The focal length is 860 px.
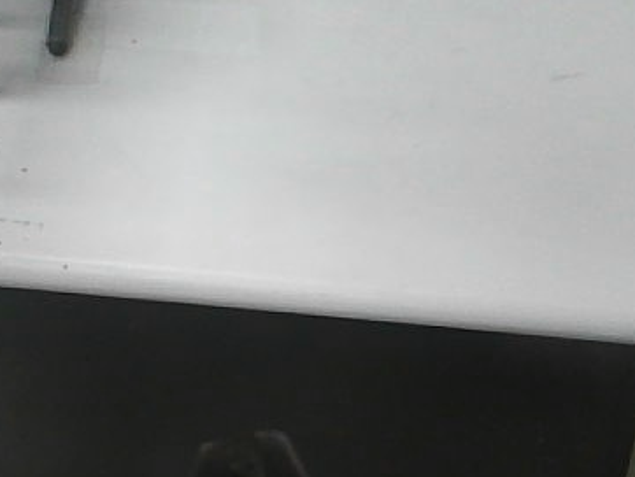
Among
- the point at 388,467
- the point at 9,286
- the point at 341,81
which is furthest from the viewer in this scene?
the point at 388,467

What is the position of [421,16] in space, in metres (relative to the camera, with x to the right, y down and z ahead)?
(0.051, -0.109, 0.440)

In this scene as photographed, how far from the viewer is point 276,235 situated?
383 mm

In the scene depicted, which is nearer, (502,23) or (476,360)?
(502,23)

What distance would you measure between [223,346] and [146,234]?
0.740m

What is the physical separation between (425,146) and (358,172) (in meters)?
0.034

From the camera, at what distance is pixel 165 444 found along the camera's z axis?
105.7 centimetres

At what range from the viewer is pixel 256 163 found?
39.8cm

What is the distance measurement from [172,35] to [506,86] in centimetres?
16.2

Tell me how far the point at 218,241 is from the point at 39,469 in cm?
77.6

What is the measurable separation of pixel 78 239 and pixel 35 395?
0.765 metres

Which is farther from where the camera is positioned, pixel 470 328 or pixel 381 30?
pixel 381 30

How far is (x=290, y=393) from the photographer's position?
1088 millimetres

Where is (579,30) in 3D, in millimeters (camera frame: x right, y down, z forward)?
(127, -101, 443)

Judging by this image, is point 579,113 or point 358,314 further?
point 579,113

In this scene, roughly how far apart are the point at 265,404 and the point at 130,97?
0.729 meters

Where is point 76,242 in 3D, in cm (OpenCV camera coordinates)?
(-10.6, 0.2, 37.3)

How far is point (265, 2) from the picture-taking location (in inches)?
17.22

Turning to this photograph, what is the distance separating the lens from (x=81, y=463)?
1042 mm

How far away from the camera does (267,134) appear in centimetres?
40.5

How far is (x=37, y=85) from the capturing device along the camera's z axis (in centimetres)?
40.6

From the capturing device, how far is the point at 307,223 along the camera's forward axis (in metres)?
0.387

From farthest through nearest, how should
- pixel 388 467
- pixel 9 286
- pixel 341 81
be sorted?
pixel 388 467 → pixel 341 81 → pixel 9 286
